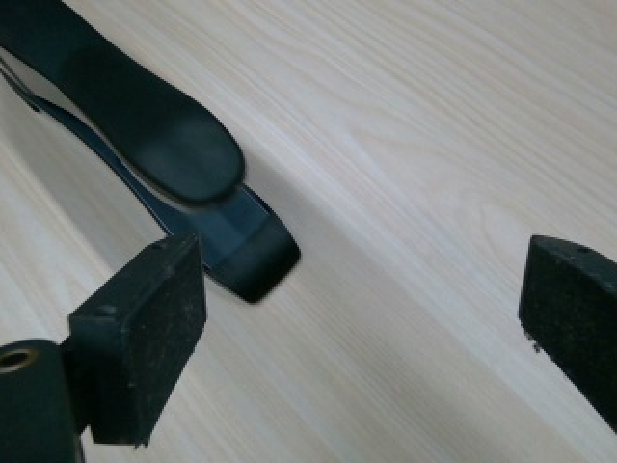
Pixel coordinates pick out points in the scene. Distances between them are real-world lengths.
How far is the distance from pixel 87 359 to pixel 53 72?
148mm

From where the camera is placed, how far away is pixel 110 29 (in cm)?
29.8

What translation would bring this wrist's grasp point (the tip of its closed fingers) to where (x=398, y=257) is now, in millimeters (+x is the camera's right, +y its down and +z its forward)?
(35, 8, 114)

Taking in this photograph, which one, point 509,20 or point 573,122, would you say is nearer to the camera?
point 573,122

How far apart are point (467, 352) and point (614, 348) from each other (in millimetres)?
147

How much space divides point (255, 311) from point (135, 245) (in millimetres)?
78

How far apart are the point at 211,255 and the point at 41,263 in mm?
100

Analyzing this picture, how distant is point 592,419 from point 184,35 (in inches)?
13.04

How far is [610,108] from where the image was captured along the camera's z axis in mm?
256

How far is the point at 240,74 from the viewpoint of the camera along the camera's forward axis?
279 millimetres

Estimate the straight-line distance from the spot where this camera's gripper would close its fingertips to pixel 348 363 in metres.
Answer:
0.11

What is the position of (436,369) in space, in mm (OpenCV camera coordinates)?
(63, 68, 204)

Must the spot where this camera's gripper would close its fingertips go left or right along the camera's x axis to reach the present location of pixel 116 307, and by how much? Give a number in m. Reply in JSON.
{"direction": "left", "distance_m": 0.044}

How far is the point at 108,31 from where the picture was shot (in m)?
0.30

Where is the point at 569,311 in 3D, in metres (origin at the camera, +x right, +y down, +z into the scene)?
(0.050, 0.015, 0.078)

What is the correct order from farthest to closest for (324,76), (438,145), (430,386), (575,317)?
(324,76) > (438,145) > (430,386) > (575,317)

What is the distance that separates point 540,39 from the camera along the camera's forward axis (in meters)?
0.28

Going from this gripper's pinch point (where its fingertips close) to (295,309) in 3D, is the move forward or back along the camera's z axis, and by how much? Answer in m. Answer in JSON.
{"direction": "forward", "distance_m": 0.107}

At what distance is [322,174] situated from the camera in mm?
248

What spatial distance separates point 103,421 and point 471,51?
0.30 meters

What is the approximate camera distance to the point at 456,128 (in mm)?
256

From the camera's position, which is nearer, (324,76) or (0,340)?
(0,340)

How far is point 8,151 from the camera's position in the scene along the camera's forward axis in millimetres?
264

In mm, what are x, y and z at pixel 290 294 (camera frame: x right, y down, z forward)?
(-9, 33, 222)

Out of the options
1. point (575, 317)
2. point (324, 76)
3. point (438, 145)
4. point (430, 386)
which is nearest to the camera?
point (575, 317)

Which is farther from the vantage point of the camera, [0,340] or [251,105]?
[251,105]

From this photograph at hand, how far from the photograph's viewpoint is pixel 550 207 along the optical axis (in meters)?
0.23
